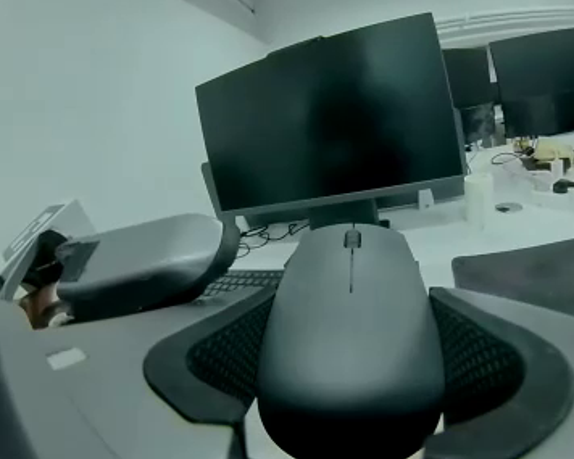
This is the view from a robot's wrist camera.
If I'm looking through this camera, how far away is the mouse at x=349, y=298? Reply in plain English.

The mouse at x=349, y=298 sits 8.5 cm from the camera.

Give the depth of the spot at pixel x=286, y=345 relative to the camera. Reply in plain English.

The spot at pixel x=286, y=345 sits 8.2 cm from the camera.

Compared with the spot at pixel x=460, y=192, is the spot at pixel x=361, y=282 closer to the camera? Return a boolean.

True

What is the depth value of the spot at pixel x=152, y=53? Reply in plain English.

The depth of the spot at pixel x=152, y=53 is 156.6 cm.

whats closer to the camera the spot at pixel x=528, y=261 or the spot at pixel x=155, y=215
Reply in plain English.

Between the spot at pixel x=155, y=215 and the spot at pixel x=528, y=261, the nearer to the camera turns out to be the spot at pixel x=528, y=261.

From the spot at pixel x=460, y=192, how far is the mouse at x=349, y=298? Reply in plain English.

Measured in 3D, the distance from the spot at pixel x=460, y=192 to the mouse at x=349, y=298 is 61.0 cm.

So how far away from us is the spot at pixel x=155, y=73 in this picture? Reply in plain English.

Along the camera's viewing axis, the spot at pixel x=155, y=73 is 162.2 cm out.

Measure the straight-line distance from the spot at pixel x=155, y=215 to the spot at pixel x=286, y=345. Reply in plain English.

The actual distance between the spot at pixel x=155, y=215 and the spot at pixel x=286, y=345 is close to 183.2 cm.

